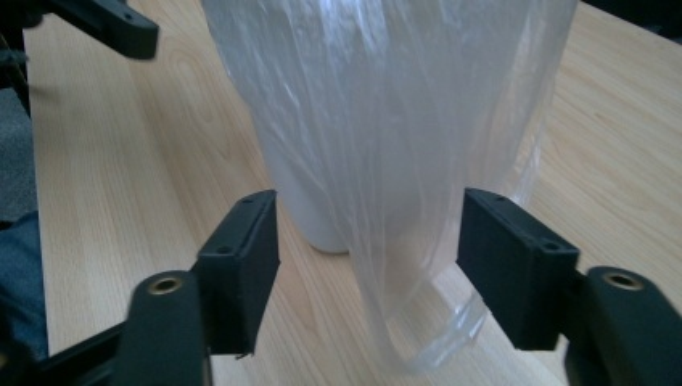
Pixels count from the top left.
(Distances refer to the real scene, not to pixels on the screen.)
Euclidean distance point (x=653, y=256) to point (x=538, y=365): 11.3 centimeters.
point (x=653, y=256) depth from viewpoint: 21.5 centimeters.
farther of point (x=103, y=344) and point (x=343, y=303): Point (x=343, y=303).
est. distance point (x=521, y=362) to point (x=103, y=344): 18.5 centimeters.
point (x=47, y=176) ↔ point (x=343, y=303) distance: 23.0 centimeters.
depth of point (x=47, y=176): 24.8 centimeters.
